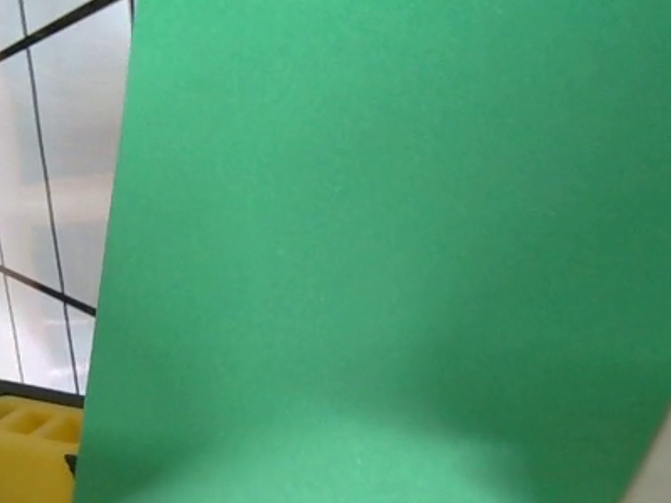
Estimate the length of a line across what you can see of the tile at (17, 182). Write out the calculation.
Physical size ≈ 9.5 cm
Edge pixels: (0, 64), (31, 278)
Size in pixels = √((31 − 0)² + (278 − 64)²) = 216 px
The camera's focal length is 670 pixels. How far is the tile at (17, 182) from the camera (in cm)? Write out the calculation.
Distance from the camera = focal length × physical size ÷ size in pixels = 670 × 9.5 ÷ 216 = 29.5 cm
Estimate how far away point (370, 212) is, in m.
0.108
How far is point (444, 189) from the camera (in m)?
0.101
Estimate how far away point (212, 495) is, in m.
0.129
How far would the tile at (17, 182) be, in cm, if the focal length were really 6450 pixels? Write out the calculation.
Distance from the camera = focal length × physical size ÷ size in pixels = 6450 × 9.5 ÷ 216 = 283.7 cm
